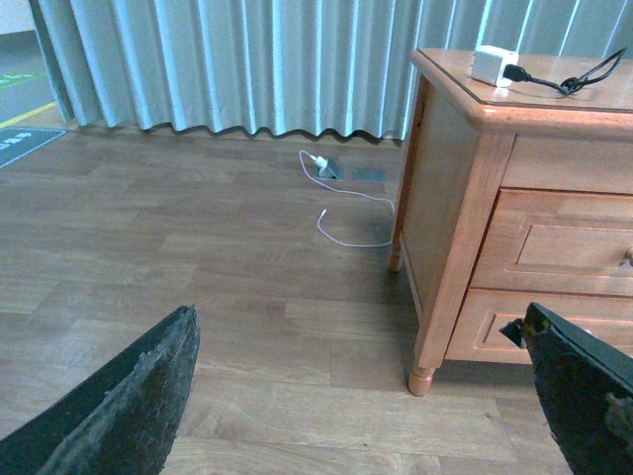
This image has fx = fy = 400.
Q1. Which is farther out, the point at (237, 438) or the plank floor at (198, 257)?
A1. The plank floor at (198, 257), it's more distant.

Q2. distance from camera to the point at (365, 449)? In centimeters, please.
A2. Close to 61.2 centimeters.

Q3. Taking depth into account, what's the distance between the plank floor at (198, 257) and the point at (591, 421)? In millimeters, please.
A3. ~1015 millimeters

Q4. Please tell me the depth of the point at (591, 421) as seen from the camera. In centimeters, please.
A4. Looks like 7.6 centimeters.

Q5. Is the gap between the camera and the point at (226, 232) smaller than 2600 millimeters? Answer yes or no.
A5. yes

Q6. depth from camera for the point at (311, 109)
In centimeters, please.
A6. Estimated at 170.8 centimeters.

